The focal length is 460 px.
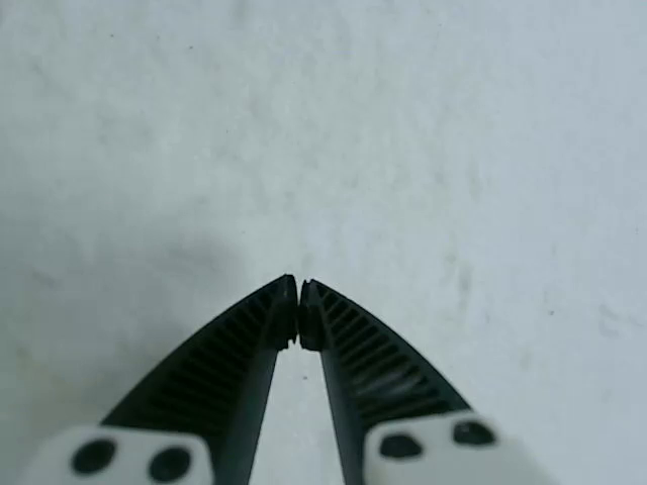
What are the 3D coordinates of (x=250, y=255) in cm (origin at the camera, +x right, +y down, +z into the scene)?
(-2.4, 0.7, 16.0)

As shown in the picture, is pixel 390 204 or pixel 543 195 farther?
pixel 543 195

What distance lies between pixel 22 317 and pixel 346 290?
0.341 ft

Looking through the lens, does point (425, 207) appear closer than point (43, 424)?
No

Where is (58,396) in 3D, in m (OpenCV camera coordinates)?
(-0.075, 0.046, 0.133)

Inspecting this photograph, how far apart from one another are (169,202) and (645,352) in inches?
9.60

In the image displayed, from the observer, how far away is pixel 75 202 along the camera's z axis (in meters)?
0.141

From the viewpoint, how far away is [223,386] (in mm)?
92

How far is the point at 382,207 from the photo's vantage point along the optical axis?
184mm

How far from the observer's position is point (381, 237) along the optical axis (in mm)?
182

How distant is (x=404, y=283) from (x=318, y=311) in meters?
0.075

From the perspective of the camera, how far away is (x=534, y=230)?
0.215m

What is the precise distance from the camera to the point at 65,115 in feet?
0.469

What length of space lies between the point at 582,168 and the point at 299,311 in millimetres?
182

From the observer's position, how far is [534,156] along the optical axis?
0.221 meters

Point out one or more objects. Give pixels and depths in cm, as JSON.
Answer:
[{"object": "bare white table", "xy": [425, 152], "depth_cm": 19.6}]

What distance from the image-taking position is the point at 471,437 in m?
0.077

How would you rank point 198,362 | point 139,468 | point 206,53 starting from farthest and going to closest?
1. point 206,53
2. point 198,362
3. point 139,468
